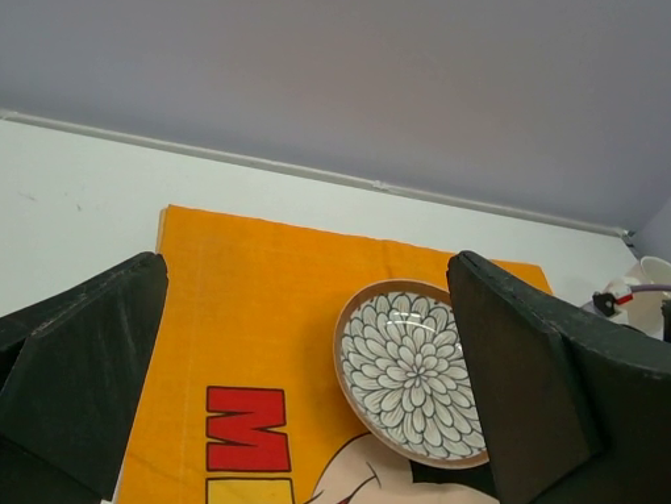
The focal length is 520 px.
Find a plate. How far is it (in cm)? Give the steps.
Location: (409, 370)
Endpoints: (380, 283), (424, 463)
Span in the image = √((424 - 380)² + (463 - 283)²) = 185 px
True span ≈ 18.8 cm
Depth = focal length · true span / span in the image = 520 · 18.8 / 185 = 52.8 cm
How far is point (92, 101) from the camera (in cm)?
68.5
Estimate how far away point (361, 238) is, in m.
0.701
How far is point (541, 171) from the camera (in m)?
0.862
